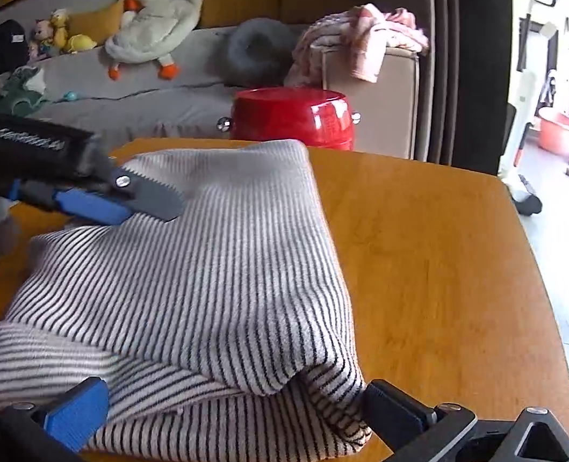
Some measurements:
Find the depth of the orange-brown wooden table near <443, 268>. I need it in cm. Just the number.

27.3

Tell me how far into the scene the glossy red round tub near <293, 115> sits, measured from the camera. I need it in cm. Just the number.

72.6

What's the distance from my viewpoint to the folded striped garment near <206, 274>? I need it in cm. Just the number.

20.3

When you look at this picture and think about how far things are from the camera, which would you say is nearer, pixel <358, 64> or pixel <463, 136>?

pixel <358, 64>

what is distance of pixel <423, 111> to the camera
I need it in cm. Just the number.

106.0

Measured from the camera, is pixel <57, 323> farther than pixel <24, 273>? Write 1 for yes and 0 for no.

0

